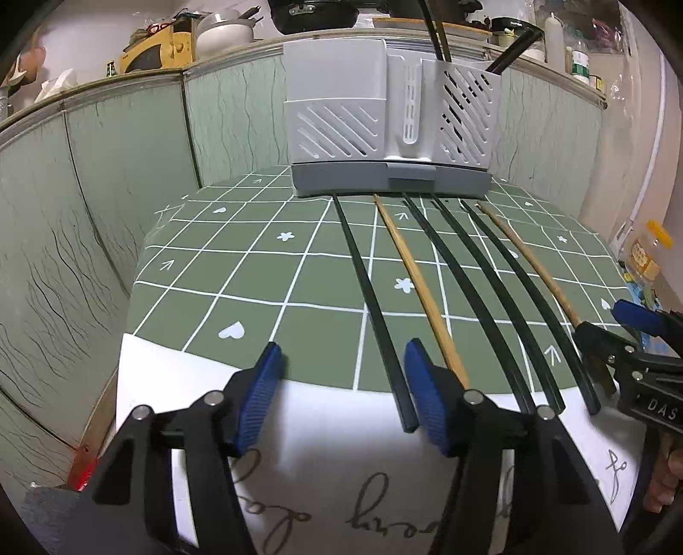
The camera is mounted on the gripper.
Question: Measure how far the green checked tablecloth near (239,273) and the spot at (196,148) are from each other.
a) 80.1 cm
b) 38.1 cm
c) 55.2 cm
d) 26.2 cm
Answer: a

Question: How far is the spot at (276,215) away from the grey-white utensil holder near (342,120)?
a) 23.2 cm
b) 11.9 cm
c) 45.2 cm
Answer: b

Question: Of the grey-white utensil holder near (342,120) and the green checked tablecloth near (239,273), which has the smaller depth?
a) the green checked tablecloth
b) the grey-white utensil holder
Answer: a

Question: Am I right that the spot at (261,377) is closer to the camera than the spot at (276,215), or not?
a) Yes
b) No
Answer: a

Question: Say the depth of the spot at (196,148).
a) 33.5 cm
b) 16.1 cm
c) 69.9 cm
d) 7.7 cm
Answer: c

